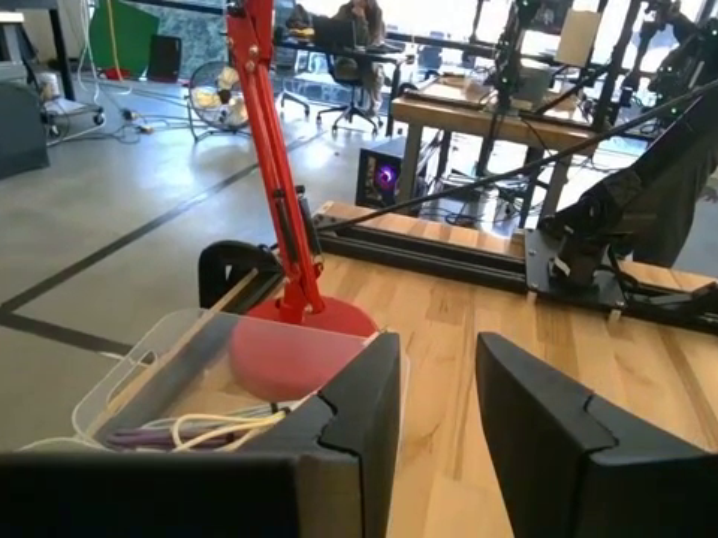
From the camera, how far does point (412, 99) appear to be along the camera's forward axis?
1.895 meters

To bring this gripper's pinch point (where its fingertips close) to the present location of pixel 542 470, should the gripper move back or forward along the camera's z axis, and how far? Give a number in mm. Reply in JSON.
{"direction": "back", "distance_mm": 40}

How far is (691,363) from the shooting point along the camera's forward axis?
52.3 cm

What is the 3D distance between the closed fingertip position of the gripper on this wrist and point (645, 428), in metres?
0.051

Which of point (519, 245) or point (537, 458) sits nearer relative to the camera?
point (537, 458)

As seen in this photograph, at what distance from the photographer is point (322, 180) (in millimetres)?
3248

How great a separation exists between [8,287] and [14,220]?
2.170ft

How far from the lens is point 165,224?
2622 mm

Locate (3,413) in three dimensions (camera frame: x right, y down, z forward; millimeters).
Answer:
(-1016, 415, 1457)

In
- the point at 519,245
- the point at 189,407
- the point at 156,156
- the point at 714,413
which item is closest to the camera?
the point at 189,407

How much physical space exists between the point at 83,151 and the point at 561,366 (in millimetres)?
3711

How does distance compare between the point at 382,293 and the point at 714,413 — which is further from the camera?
the point at 382,293

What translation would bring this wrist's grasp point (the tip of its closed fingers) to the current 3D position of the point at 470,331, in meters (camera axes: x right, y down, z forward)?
(0.110, 0.051, 0.442)

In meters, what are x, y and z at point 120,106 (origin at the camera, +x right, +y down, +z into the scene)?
(-1.921, -1.315, 4.071)

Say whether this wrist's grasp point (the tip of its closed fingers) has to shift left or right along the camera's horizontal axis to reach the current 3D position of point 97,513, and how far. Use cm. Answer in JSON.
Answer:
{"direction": "left", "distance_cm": 3.8}

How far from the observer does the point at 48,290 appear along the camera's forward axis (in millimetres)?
2012

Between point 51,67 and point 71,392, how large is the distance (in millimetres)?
3184

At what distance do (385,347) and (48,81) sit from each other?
4.371 m

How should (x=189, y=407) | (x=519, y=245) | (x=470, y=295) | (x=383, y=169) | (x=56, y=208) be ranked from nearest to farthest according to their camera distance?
(x=189, y=407) → (x=470, y=295) → (x=519, y=245) → (x=383, y=169) → (x=56, y=208)

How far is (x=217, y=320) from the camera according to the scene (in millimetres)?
405

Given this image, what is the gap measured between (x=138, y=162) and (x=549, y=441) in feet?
12.159

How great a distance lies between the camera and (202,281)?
24.01 inches

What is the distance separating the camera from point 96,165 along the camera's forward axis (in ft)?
10.733

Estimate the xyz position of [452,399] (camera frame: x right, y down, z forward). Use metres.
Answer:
(0.089, 0.123, 0.450)

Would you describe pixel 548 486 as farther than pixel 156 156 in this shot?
No

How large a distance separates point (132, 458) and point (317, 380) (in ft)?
1.208

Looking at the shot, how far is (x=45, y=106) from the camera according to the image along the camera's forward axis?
3527mm
